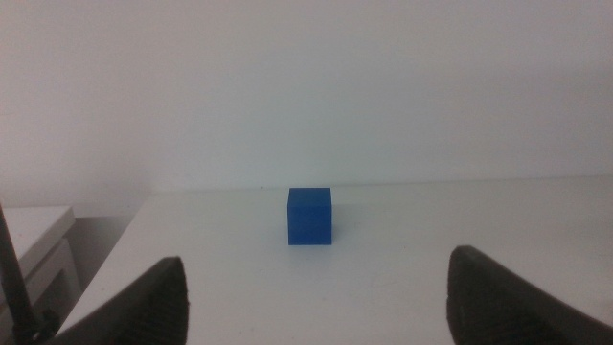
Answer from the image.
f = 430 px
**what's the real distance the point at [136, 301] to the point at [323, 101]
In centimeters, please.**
52.5

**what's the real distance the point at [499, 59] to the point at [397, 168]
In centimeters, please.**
19.7

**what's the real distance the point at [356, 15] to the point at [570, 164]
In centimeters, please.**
38.3

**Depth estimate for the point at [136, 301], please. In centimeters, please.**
9.1

